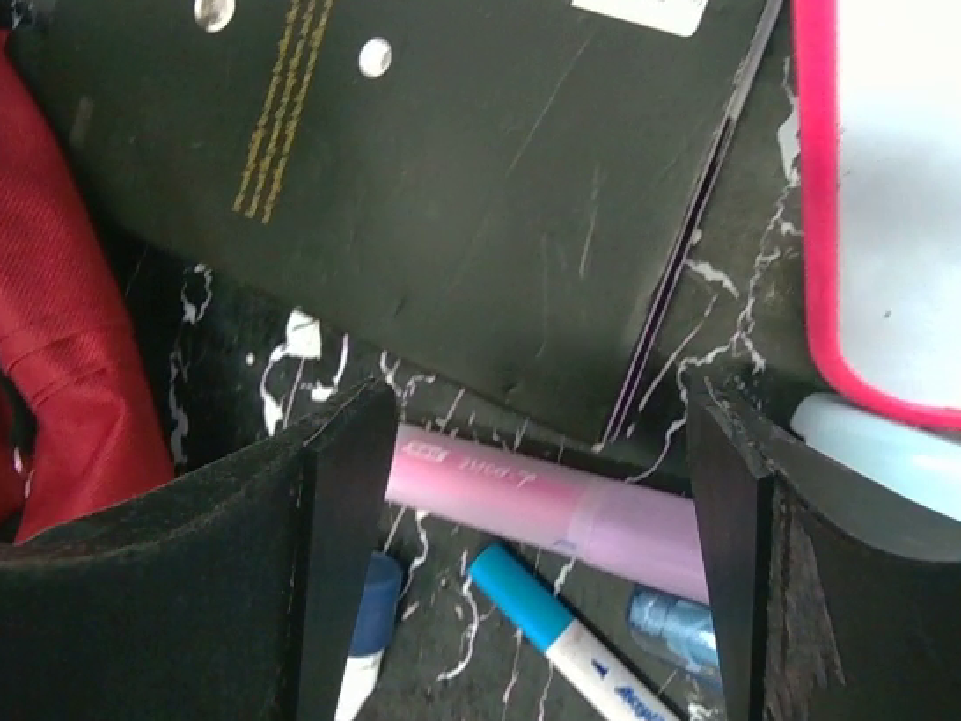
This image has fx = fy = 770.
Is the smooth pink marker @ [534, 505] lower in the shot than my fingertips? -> yes
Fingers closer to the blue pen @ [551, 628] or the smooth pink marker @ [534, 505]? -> the smooth pink marker
